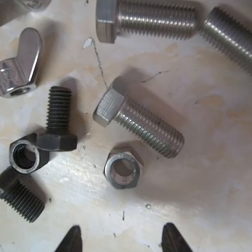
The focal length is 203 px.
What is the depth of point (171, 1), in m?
0.113
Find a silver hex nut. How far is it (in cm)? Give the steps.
Position in the image: (122, 172)
Endpoints: (106, 161), (140, 173)
Span in the image = √((140 - 106)² + (173 - 161)²) = 36 px
Actual span ≈ 2.1 cm
Depth = focal length · actual span / span in the image = 203 · 2.1 / 36 = 11.8 cm
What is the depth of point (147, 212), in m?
0.131
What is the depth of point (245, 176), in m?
0.121
